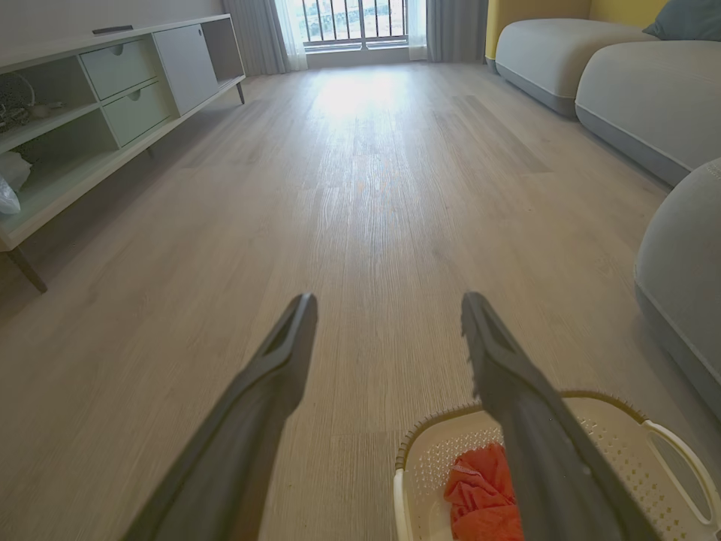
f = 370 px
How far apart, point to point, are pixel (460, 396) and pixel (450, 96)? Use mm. 2028 millimeters
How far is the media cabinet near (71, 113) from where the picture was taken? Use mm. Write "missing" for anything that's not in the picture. 1098 millimeters
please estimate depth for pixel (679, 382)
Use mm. 570 millimeters
